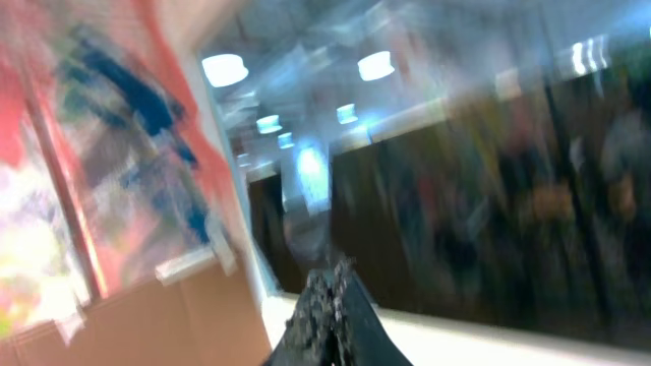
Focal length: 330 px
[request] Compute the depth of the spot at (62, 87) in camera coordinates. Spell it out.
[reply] one hundred centimetres
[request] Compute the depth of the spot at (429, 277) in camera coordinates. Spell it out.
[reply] seventy-six centimetres
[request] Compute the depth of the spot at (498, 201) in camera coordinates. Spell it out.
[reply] sixty-three centimetres
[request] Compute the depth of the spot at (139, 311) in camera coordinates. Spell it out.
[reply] one hundred centimetres
